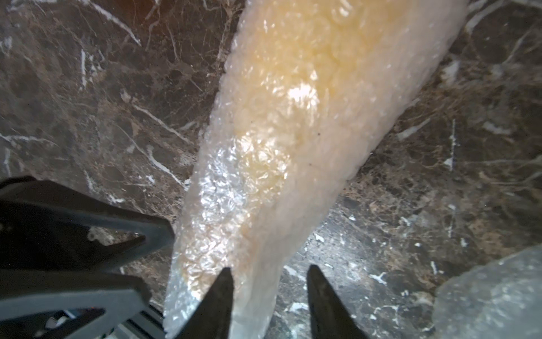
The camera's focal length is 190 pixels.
Operator: what is distance of the bubble wrap at (328, 66) to the camera
(Unit: mm)
Robot: 79
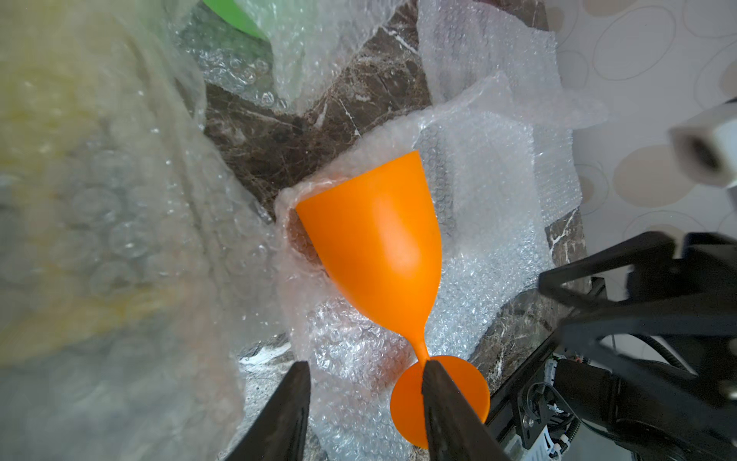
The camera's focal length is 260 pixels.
Operator: what is distance of the bubble wrap tube at (464, 29) to the camera
(Unit: mm)
Robot: 327
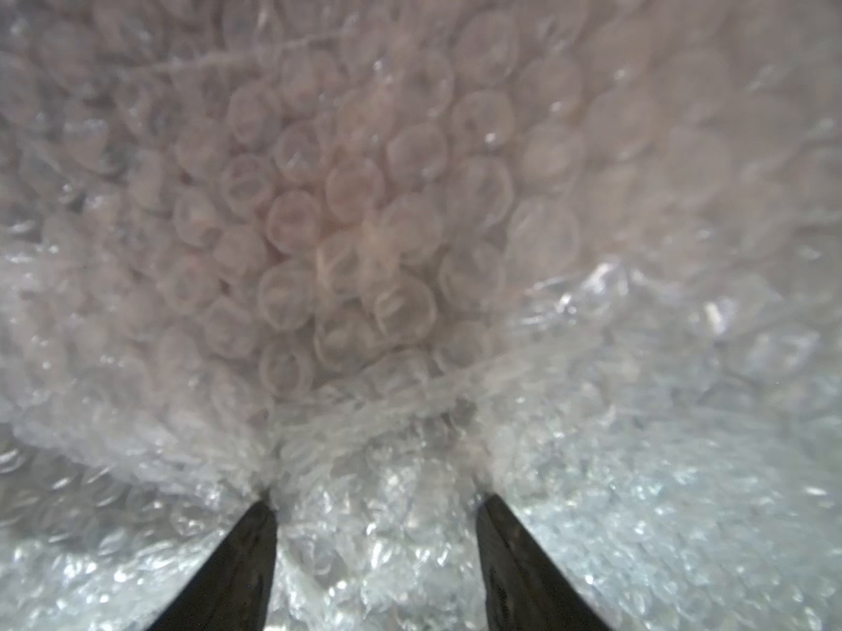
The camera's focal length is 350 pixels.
Operator: what is distance of the bubble wrap sheet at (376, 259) to the camera
(Unit: mm)
Robot: 71
